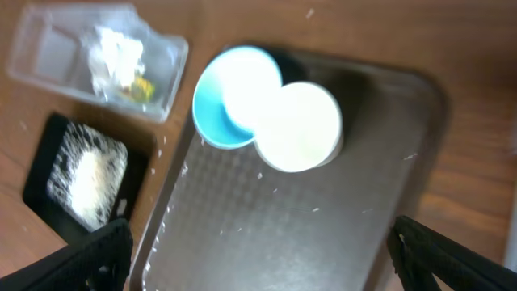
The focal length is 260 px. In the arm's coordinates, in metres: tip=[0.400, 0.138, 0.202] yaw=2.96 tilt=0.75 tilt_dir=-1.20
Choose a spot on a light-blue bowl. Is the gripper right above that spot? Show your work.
Light-blue bowl: at (227, 137)
Spot straight below the gripper: (343, 211)
Offset right in the image: about -0.131 m
Offset up in the image: about 0.087 m
Image right, in the arm's axes = (cos(yaw), sin(yaw)) = (cos(2.96), sin(2.96)) = (-0.984, 0.181)
Image up, in the arm's axes = (-sin(yaw), cos(yaw)) = (-0.181, -0.984)
Move = offset right * image right + offset up * image up = -0.131 * (-0.984, 0.181) + 0.087 * (-0.181, -0.984) = (0.113, -0.109) m
Goal = tip + move = (0.400, 0.138) + (0.113, -0.109) = (0.513, 0.029) m
Length of the move = sqrt(0.113^2 + (-0.109)^2) = 0.157 m
Lined up (within 0.02 m)? 0.157 >= 0.02, so no
